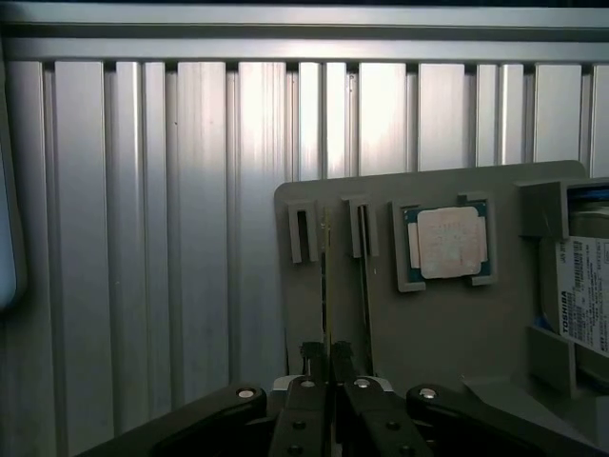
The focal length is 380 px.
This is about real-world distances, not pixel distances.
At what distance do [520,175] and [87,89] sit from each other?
0.951ft

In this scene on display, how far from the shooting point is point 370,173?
0.812ft

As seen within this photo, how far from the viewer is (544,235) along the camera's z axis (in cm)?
22.3

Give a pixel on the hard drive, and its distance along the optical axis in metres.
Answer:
(584, 305), 0.202 metres

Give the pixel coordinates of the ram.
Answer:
[327, 276]

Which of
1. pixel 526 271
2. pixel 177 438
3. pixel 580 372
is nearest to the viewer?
pixel 177 438

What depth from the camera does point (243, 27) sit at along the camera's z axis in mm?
242

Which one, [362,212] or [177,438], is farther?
[362,212]

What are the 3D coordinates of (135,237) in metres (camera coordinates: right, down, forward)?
(-0.111, 0.003, 0.247)

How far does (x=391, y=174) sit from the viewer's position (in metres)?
0.242

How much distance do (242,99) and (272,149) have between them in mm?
38

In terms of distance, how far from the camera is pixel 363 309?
0.794 feet

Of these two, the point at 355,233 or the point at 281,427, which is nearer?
the point at 281,427

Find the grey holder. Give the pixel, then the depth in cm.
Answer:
[438,333], 24.5 cm

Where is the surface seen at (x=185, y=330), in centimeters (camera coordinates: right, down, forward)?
(-7.9, 6.5, 25.0)

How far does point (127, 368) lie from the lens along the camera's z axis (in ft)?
0.821

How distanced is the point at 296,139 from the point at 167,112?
88 mm

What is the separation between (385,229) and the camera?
0.240m

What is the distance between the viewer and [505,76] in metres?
0.248

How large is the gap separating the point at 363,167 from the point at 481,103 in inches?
3.56
